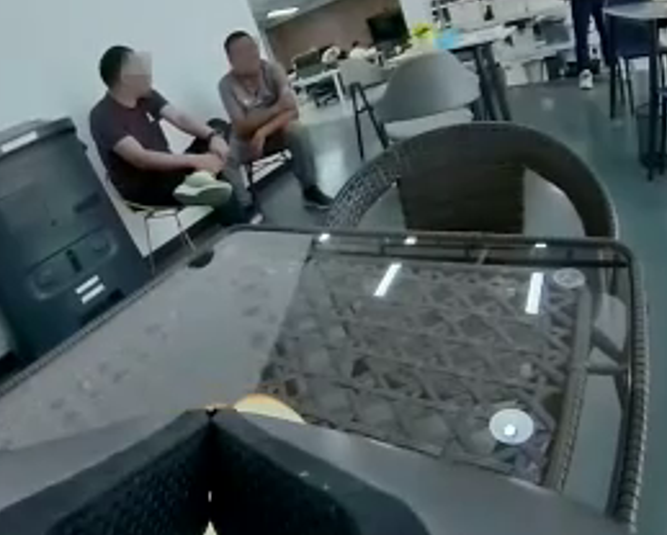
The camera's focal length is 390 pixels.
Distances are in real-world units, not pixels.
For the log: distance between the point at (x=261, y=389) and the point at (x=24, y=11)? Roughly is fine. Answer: Roughly 218 centimetres.
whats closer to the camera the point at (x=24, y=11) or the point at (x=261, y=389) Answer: The point at (x=261, y=389).
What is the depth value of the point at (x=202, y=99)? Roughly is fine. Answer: Roughly 232 centimetres.
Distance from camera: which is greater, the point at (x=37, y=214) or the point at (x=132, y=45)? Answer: The point at (x=132, y=45).
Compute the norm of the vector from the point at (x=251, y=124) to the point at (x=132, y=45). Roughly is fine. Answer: Roughly 88 centimetres.
